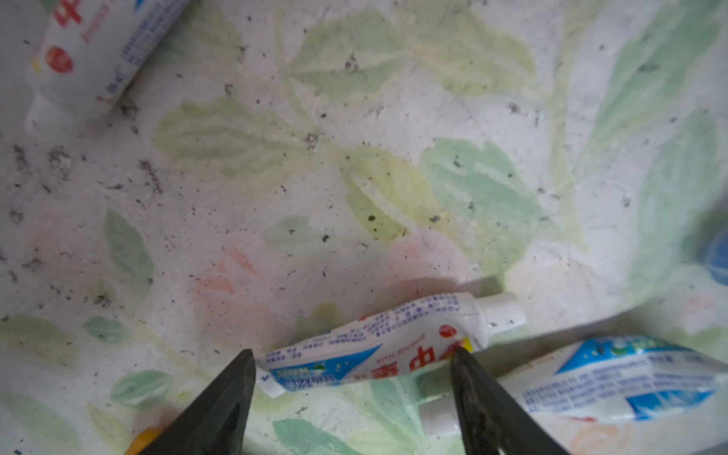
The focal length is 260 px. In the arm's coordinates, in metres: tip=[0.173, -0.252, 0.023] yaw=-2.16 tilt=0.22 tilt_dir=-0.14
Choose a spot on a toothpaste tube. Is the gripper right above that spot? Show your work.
Toothpaste tube: pixel (374, 345)
Where the gripper would land: (356, 364)
Error right in the picture ≈ 0.007 m
Error up in the picture ≈ 0.008 m
Picture right, in the arm's axes = (cos(yaw), sin(yaw)) = (cos(-2.16), sin(-2.16)) = (-0.556, -0.831)
Picture up, in the arm's axes = (-sin(yaw), cos(yaw)) = (0.831, -0.556)
Move = error right × picture right + error up × picture up = 0.007 × (-0.556, -0.831) + 0.008 × (0.831, -0.556) = (0.003, -0.010) m
Goal = tip + move = (0.173, -0.252) + (0.003, -0.010) = (0.176, -0.262) m
Length of the move = √(0.003² + (-0.010)²) = 0.010 m
Lined up (within 0.02 m)? 0.010 < 0.02, so yes
